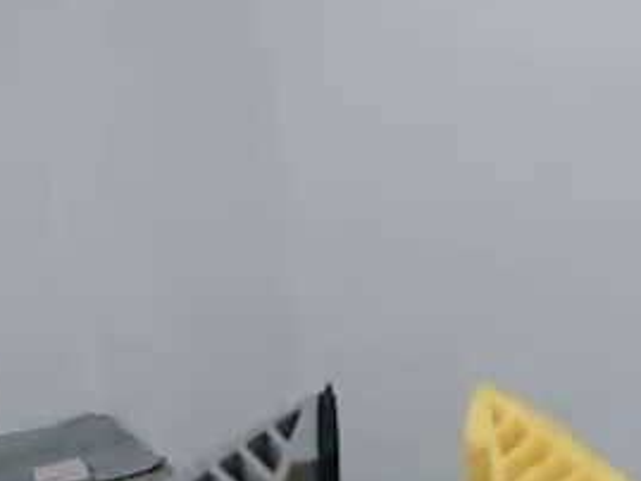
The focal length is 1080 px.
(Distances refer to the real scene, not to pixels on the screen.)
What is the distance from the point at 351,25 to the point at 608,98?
39.2cm

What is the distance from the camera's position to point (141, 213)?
1570 mm

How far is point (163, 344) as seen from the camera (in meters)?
1.583

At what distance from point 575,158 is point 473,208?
6.26 inches

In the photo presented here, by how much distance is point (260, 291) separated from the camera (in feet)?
4.800

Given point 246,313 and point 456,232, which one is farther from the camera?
point 246,313

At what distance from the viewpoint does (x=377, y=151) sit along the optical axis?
119.1cm

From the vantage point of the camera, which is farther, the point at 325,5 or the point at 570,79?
the point at 325,5

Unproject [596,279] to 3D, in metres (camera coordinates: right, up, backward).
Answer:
(0.240, -0.034, -0.928)

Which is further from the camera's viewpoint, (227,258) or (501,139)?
(227,258)

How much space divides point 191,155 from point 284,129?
0.196 metres

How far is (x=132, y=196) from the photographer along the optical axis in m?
1.576

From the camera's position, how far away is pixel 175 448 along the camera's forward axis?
159.4 centimetres

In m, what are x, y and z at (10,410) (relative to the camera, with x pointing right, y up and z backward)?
(-0.456, -0.251, -1.645)

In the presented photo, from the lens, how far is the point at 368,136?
1206 mm

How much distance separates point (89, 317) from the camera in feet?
5.444

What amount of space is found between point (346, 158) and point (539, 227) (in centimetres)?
32.9

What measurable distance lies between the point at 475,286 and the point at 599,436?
7.87 inches

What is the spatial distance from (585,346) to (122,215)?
2.707ft

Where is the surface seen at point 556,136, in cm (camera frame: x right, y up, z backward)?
(20.7, 9.1, -93.8)

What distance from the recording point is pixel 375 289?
1249 mm
